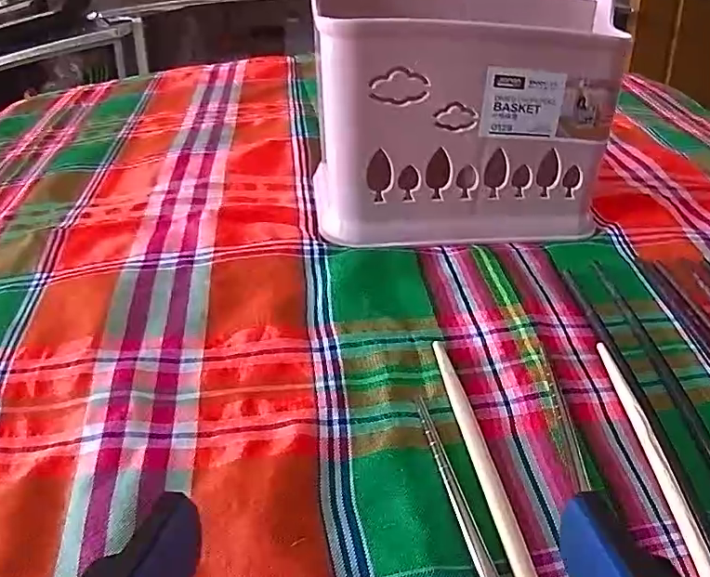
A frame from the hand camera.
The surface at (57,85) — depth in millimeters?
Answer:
1118 mm
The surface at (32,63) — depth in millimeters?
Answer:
1100 mm
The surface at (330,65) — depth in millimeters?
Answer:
232 mm
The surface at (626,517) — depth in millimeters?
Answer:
152 mm
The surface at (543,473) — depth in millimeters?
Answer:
170 mm
